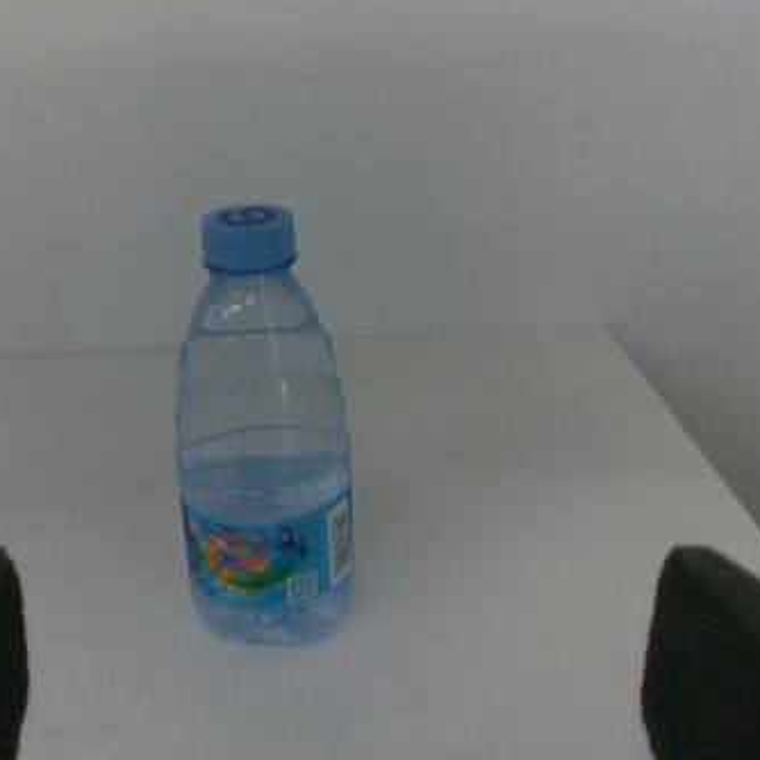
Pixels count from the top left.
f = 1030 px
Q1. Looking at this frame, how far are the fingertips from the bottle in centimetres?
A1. 24.5 centimetres

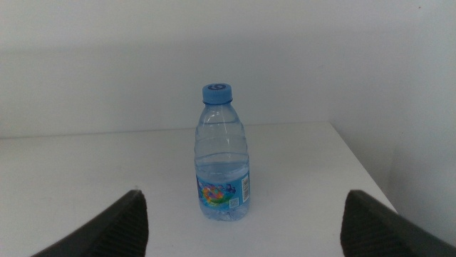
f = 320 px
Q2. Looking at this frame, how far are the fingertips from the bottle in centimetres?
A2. 24.7 centimetres

